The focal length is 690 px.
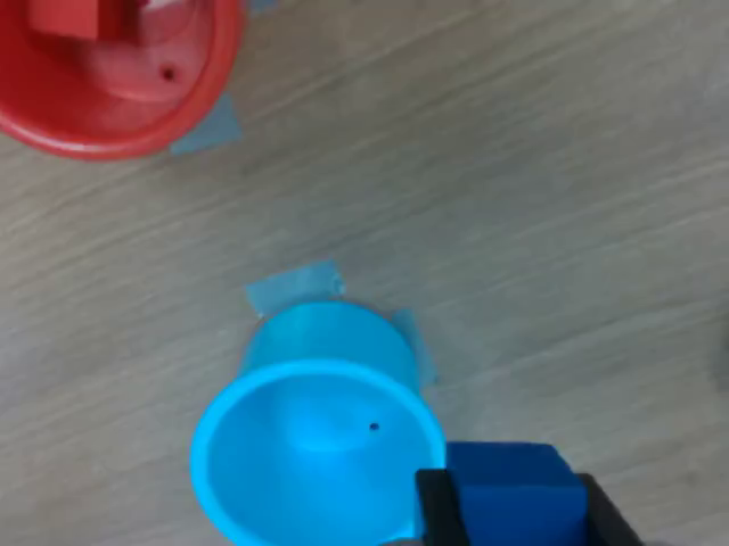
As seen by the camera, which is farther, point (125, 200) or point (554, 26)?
point (125, 200)

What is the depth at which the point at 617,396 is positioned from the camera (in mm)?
341

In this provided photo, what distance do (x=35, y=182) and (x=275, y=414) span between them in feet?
0.492

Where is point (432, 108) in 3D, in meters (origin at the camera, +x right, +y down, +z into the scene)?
(0.028, -0.069, 0.288)

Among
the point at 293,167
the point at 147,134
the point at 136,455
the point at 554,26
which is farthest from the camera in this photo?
the point at 136,455

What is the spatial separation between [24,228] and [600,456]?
0.295 meters

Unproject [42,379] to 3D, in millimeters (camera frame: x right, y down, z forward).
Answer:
(-155, 50, 340)

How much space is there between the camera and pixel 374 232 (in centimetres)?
30.9

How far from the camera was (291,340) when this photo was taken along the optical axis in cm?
27.9

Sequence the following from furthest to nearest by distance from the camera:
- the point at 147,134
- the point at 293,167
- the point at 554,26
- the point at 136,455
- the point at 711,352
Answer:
the point at 136,455 > the point at 711,352 > the point at 293,167 > the point at 554,26 > the point at 147,134

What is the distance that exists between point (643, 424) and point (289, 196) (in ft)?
0.678

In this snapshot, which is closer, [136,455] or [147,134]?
[147,134]

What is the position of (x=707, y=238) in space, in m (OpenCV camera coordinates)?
(0.151, -0.016, 0.309)

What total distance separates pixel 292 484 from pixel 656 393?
18.0cm

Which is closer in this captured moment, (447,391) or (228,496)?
(228,496)

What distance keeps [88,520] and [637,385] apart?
0.291 m

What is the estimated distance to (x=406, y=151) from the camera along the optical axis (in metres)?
0.295

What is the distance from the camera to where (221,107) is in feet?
0.948

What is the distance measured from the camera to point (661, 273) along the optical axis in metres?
0.316

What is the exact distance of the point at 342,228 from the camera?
1.013 ft

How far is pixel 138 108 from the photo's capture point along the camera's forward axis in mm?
270

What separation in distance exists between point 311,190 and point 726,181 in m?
0.177

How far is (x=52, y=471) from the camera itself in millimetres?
361
